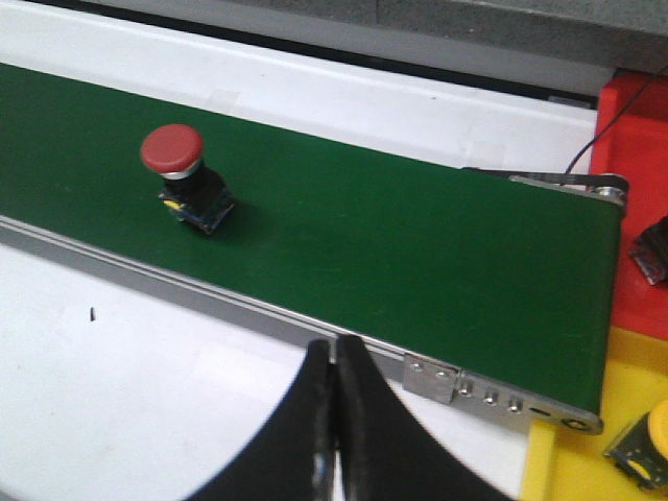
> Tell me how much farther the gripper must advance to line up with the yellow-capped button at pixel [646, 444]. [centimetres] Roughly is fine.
Roughly 14 centimetres.
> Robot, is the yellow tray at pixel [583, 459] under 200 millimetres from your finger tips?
no
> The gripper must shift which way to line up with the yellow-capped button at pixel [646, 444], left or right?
I'd say right.
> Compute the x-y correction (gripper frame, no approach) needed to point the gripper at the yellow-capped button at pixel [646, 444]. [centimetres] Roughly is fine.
It's 17 centimetres right and 14 centimetres down in the gripper's frame.
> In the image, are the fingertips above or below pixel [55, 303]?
The fingertips appear below pixel [55, 303] in the image.
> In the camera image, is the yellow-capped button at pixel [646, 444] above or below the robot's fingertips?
The yellow-capped button at pixel [646, 444] appears below the robot's fingertips in the camera image.
